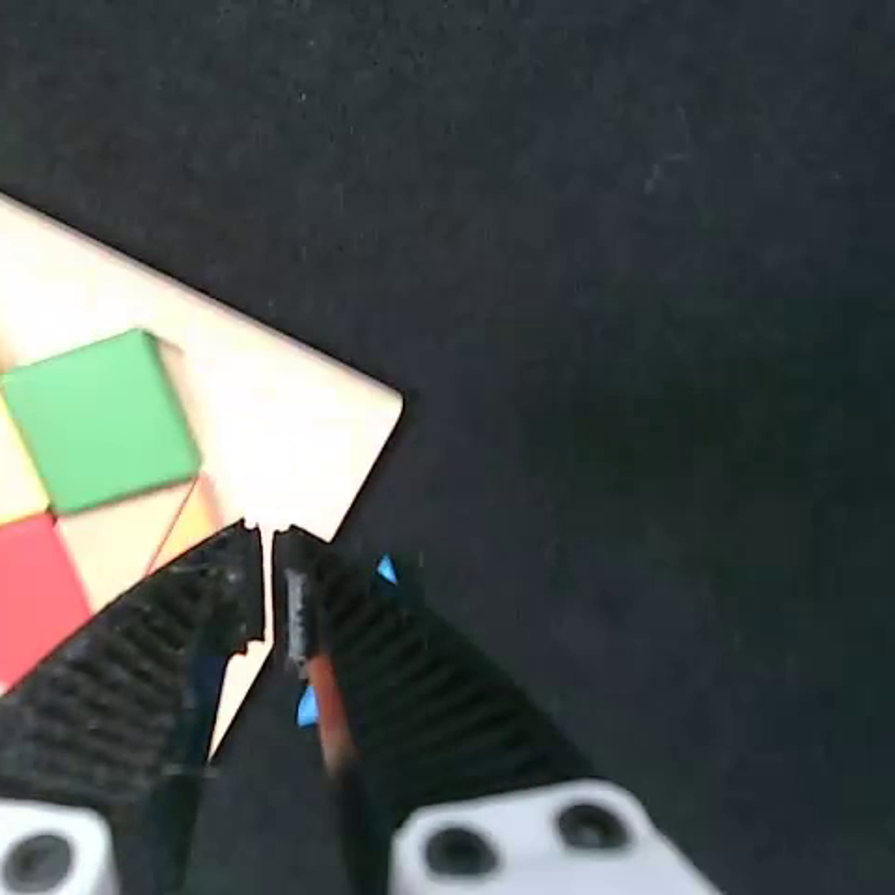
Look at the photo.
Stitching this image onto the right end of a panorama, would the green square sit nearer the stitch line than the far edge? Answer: Yes
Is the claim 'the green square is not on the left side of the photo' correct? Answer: No
